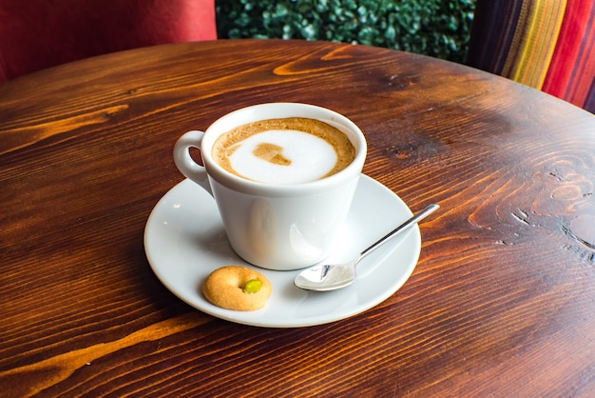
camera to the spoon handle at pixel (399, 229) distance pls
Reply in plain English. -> About 49.4 cm from the camera.
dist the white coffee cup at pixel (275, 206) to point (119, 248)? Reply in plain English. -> Straight line: 10.6 cm.
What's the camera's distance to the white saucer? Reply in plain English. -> The depth is 45.0 cm.
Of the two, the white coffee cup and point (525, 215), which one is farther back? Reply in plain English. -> Point (525, 215), it's more distant.
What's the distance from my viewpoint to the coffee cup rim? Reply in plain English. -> 52.0 cm or so.
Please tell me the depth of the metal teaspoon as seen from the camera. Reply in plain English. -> About 47.3 cm.
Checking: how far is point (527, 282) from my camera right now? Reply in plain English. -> Roughly 48.2 cm.
